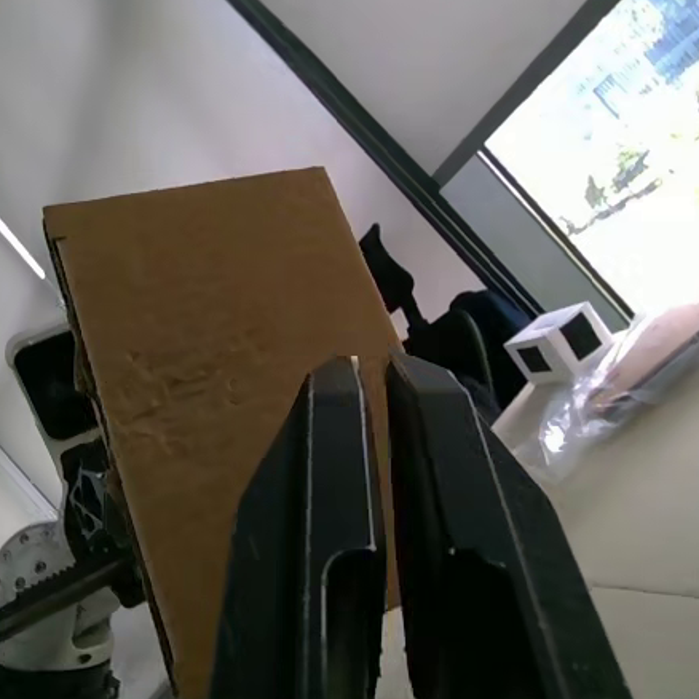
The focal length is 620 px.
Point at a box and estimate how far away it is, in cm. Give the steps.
Position in the image: (551, 350)
Endpoints: (523, 373), (596, 314)
Size in pixels = sqrt((596 - 523)**2 + (373 - 314)**2) = 94 px
Actual size ~ 11.6 cm
Distance = focal length * actual size / size in pixels = 620 * 11.6 / 94 = 76.5 cm
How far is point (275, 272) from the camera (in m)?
0.132
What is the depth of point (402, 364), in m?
0.090
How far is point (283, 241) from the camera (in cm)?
13.6
